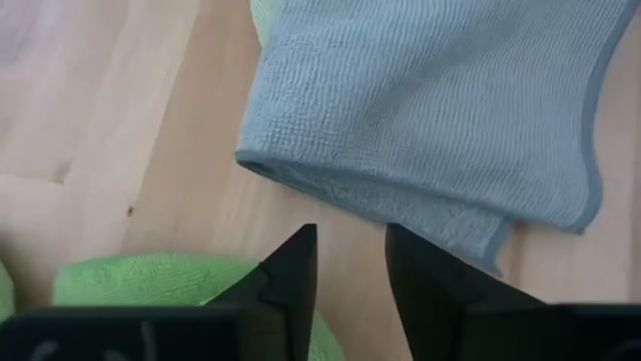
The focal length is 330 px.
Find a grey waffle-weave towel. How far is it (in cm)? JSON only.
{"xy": [422, 106], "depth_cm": 13.7}
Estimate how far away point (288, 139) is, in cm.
12.4
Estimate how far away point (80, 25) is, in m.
0.203
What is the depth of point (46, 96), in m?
0.195
